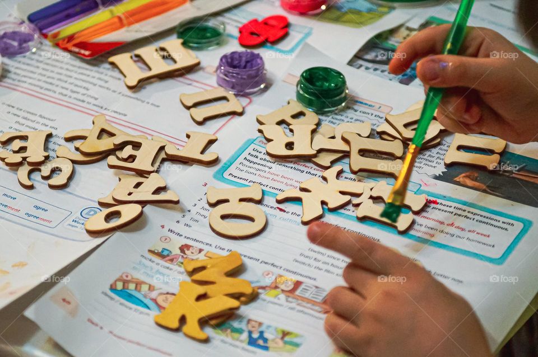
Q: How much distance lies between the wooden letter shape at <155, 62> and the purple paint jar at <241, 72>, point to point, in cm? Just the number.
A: 5.9
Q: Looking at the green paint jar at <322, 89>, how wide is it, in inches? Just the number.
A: 1.1
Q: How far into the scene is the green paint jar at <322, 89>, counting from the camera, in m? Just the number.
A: 0.466
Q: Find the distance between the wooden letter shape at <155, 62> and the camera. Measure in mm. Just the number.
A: 507
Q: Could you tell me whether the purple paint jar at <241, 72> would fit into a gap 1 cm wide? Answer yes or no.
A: No.
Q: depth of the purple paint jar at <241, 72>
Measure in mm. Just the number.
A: 483
